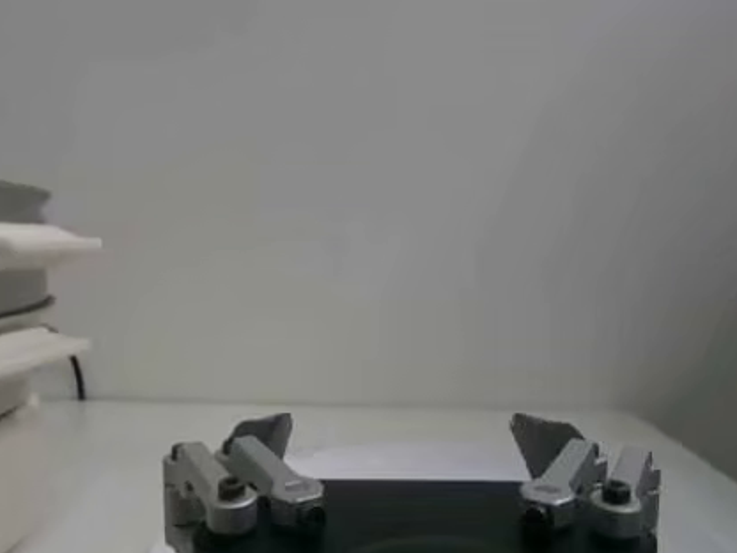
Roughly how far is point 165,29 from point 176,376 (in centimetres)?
39.0

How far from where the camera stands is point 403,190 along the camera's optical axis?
25.95 inches

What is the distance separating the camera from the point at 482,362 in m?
0.685

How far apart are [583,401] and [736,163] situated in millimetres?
330

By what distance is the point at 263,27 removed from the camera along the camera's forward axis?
0.642 meters

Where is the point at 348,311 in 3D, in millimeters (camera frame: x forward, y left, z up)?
(674, 24, -40)

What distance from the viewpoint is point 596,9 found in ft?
2.124

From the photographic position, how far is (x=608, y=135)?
2.172 ft

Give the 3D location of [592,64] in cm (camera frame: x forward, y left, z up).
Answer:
(65.4, -25.3, 23.9)

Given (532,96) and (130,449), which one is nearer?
(130,449)

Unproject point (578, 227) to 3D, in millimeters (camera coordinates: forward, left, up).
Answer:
(672, -244, 56)

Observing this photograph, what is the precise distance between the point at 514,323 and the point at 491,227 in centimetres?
11.6

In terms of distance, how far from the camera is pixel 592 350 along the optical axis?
688mm

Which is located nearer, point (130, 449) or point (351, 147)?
point (130, 449)

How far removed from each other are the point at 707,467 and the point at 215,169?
22.89 inches

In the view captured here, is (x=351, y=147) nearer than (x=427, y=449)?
No

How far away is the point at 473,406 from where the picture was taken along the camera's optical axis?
2.267ft

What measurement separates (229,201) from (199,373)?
0.665 ft

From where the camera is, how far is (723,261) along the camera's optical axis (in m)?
0.681

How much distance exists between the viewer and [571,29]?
0.649 meters

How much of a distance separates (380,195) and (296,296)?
0.150m
